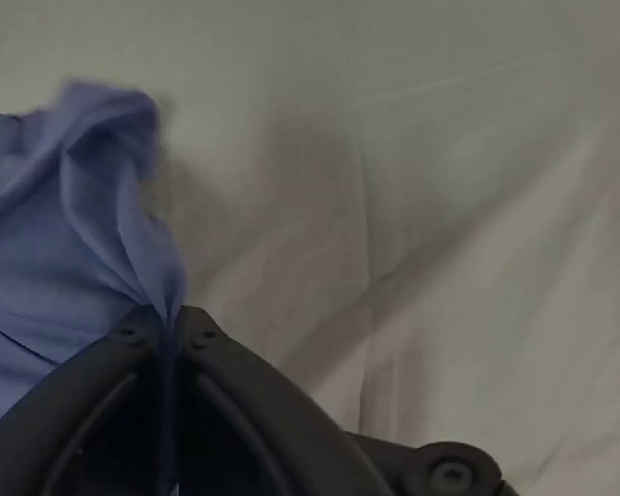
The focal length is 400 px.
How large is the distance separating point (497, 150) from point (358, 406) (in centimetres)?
15.6

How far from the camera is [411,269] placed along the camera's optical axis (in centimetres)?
20.4

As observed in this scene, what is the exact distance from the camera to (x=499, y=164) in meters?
0.223

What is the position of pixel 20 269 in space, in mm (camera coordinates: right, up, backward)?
(-125, -17, -148)

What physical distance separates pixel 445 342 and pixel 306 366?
0.068 m

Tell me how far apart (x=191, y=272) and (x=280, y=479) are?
0.146 metres

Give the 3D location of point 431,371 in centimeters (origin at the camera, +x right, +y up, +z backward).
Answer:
(6.1, -6.1, -19.4)

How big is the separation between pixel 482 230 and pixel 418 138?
6.2 cm

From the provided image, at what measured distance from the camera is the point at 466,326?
0.200 meters

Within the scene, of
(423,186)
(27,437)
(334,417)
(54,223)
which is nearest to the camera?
(27,437)

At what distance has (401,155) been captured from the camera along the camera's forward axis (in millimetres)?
219

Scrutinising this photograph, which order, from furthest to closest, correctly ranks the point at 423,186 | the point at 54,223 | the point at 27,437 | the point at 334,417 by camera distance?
the point at 423,186, the point at 334,417, the point at 54,223, the point at 27,437

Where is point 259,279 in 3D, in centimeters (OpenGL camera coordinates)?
(-2.3, -1.5, -19.6)

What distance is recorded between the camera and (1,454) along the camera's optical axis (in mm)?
46

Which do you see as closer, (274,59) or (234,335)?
(234,335)

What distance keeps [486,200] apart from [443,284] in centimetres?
5.3

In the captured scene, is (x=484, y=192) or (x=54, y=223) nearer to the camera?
(x=54, y=223)

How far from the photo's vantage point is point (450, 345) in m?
0.197

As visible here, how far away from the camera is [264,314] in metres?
0.192

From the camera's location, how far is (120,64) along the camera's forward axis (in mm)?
218

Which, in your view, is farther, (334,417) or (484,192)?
(484,192)

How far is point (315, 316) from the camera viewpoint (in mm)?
195

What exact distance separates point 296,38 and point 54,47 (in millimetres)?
174
